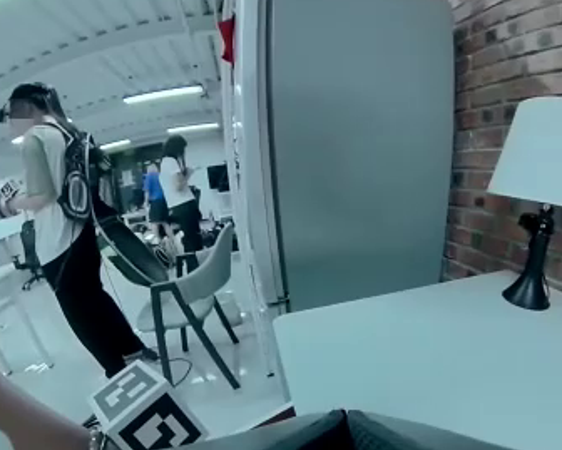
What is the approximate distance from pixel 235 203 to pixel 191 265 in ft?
1.887

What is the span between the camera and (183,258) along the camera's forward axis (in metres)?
1.428

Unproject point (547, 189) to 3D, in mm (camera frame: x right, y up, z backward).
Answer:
(360, 77, -239)

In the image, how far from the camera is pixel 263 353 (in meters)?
1.168

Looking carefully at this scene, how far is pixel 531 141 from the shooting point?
27.6 centimetres

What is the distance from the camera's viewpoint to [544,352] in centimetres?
19.0

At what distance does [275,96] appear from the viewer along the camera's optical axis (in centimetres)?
52.4

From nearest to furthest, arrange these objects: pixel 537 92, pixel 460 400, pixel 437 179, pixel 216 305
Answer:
pixel 460 400 < pixel 537 92 < pixel 437 179 < pixel 216 305

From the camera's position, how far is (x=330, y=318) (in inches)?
14.85

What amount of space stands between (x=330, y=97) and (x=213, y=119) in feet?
14.724

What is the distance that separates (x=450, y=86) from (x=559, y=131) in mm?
411

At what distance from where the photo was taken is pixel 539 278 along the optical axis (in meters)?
0.298

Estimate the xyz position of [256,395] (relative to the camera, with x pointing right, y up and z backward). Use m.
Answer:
(-0.155, -0.797, -1.050)

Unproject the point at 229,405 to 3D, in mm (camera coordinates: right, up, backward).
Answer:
(-285, -819, -1011)

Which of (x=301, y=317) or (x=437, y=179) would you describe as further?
(x=437, y=179)

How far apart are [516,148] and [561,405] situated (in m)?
0.386

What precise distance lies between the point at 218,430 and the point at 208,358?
53.8 cm

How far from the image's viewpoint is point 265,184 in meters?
0.549

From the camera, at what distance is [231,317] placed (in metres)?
1.659

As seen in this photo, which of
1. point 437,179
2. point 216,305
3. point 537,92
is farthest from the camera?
point 216,305

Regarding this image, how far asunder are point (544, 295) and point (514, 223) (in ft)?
0.779

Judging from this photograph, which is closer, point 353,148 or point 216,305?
point 353,148
